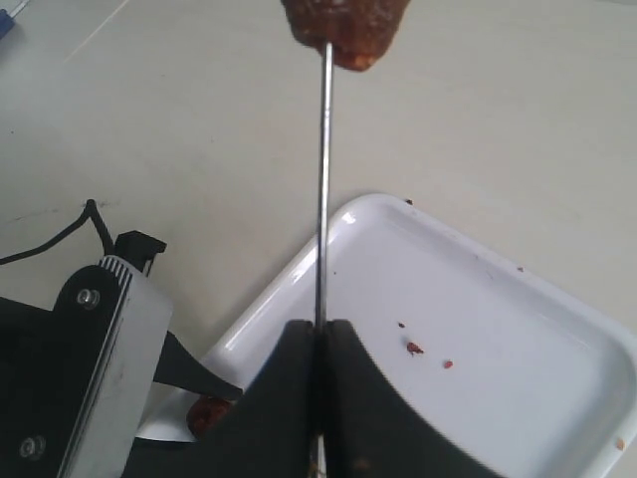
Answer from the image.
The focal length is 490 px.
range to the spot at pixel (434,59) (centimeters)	36.4
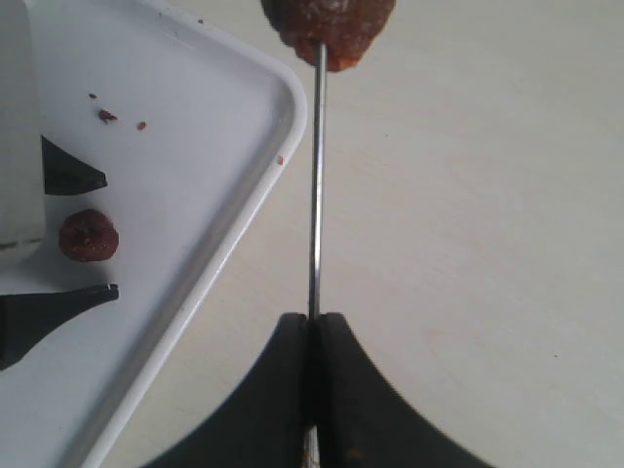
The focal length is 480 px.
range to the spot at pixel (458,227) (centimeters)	21.6
